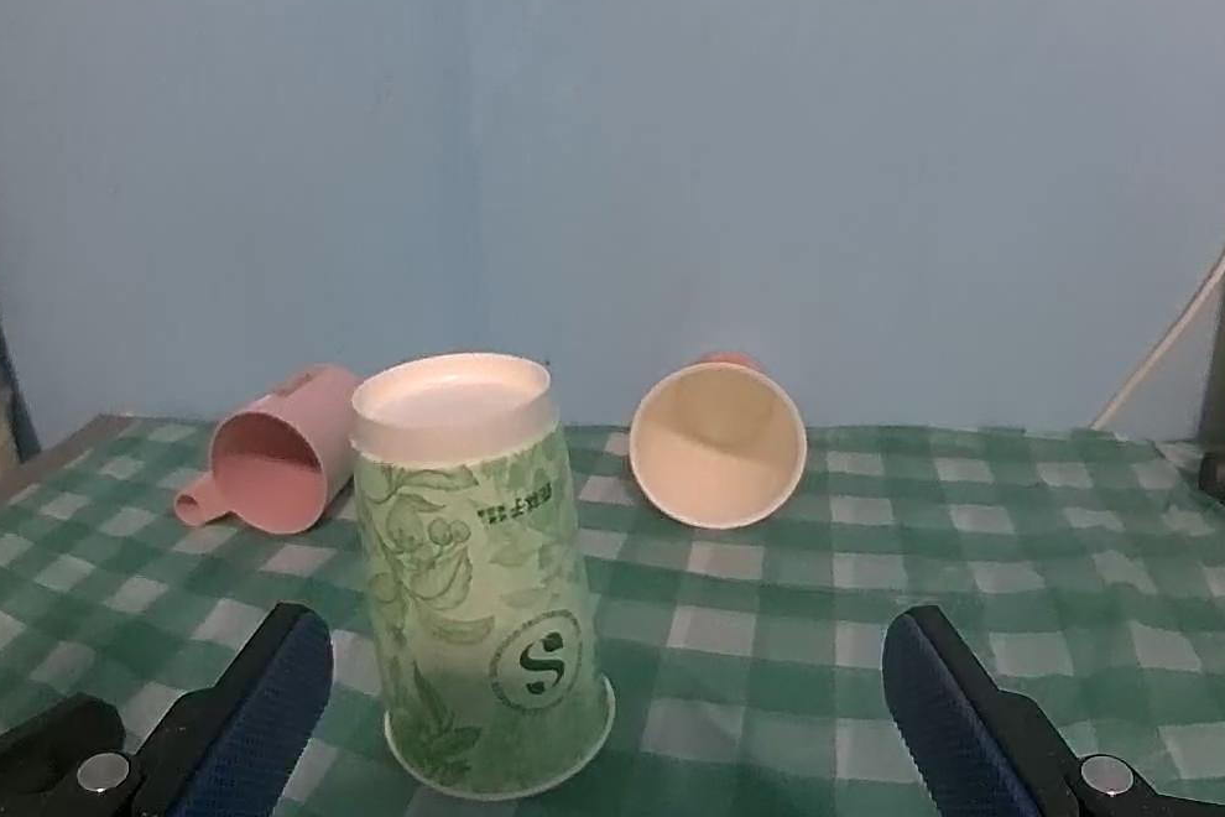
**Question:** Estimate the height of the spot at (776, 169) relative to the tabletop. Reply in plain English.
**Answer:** Its height is 6.6 in.

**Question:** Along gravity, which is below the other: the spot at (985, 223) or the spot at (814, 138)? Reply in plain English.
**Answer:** The spot at (985, 223) is lower.

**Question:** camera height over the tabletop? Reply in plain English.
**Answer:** The camera is at 8.1 in.

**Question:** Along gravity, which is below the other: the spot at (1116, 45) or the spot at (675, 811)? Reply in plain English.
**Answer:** The spot at (675, 811) is lower.

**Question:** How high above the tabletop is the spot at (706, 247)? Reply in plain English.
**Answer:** It's 4.7 in up.

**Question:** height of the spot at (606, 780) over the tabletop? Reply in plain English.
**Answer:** Its height is 0.0 in.

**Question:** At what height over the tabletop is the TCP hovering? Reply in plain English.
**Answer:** I'd estimate 4.8 in.

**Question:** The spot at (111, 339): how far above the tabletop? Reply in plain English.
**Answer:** Its height is 2.6 in.

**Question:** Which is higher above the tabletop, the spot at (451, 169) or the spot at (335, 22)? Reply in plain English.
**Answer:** It's the spot at (335, 22).

